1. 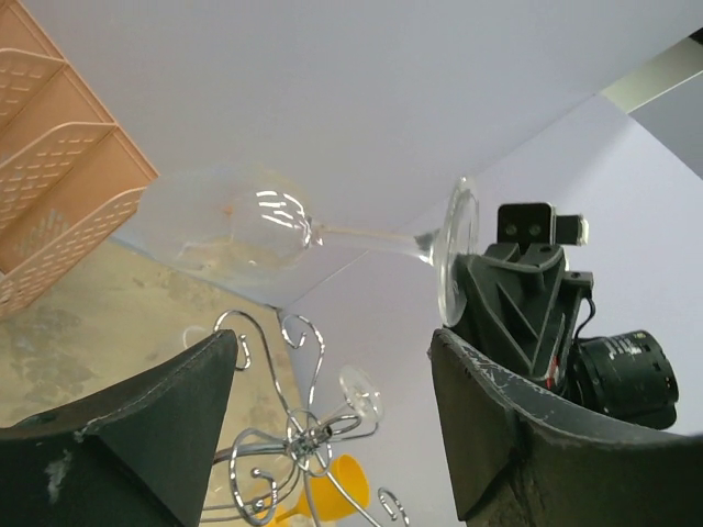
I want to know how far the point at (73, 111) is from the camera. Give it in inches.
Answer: 18.3 inches
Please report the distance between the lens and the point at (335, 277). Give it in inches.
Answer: 43.8 inches
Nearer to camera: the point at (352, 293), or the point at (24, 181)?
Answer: The point at (24, 181)
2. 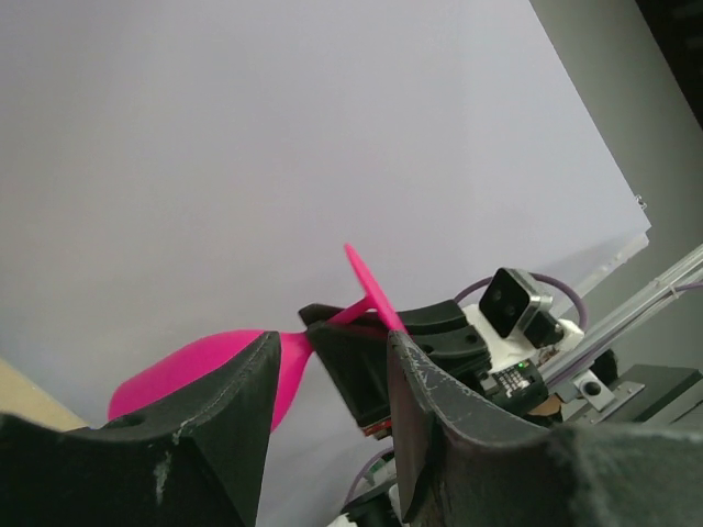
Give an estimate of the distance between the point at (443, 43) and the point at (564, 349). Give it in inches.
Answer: 19.7 inches
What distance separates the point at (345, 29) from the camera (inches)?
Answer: 23.2 inches
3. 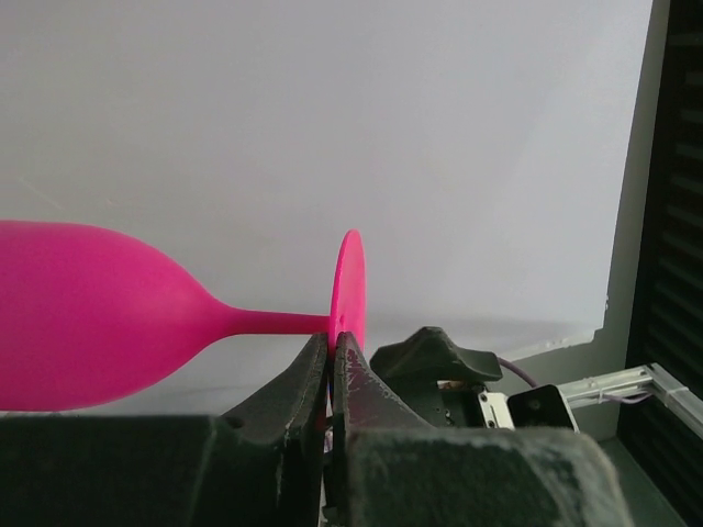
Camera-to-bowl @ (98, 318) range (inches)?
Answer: 5.7 inches
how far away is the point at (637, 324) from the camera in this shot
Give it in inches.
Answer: 98.6 inches
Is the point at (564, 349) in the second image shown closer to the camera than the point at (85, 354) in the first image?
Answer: Yes
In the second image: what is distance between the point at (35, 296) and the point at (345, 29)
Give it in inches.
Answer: 23.3 inches
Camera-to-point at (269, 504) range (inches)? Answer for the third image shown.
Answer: 2.1 inches
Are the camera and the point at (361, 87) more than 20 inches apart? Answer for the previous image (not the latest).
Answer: Yes
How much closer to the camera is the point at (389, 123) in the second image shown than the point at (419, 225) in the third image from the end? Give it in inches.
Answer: 15.6 inches
